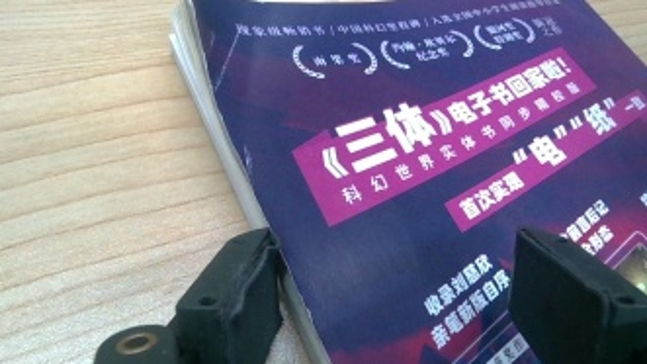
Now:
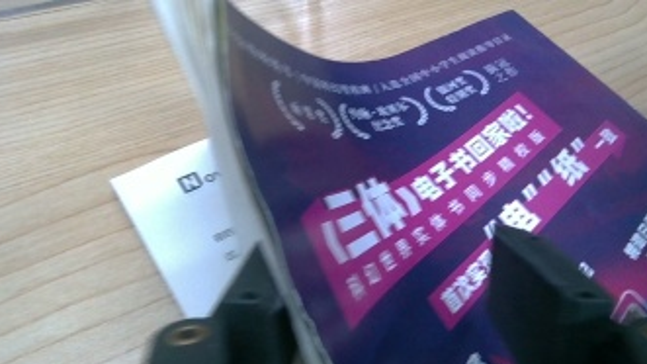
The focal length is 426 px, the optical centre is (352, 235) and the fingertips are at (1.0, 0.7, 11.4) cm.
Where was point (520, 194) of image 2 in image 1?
[551, 132]
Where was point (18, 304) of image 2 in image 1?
[41, 187]
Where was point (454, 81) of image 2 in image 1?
[503, 25]
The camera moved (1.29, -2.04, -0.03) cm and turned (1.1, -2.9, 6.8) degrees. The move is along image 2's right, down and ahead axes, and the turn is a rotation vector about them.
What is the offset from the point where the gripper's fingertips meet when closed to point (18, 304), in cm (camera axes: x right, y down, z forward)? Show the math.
Match in image 1: (41, 187)
Lens distortion: small
Corrected for the turn = (41, 187) rotated by (-1.1, 2.9, -6.8) degrees = (70, 231)
Parallax in y = 231 - 304 = -73 px
Pixels from centre = 231 - 235 = -4 px
Depth = (focal length × move down - pixels from centre × move ahead) / parallax = (426 × (-2.04) - (-4) × (-0.03)) / (-73) = (-869.04 - 0.12) / (-73) = -869.16 / (-73) = 11.9 cm
Right of the camera = (x - centre x) × depth / focal length = (18 - 352) × 11.9 / 426 = -9.3 cm
Down from the camera = (y - centre y) × depth / focal length = (304 - 235) × 11.9 / 426 = 1.9 cm
Offset = (right, down, depth) - fingertips = (-9.3, 1.9, 11.9) - (1.0, 0.7, 11.4) = (-10.3, 1.2, 0.5) cm
Would the fingertips close on that exact spot? no
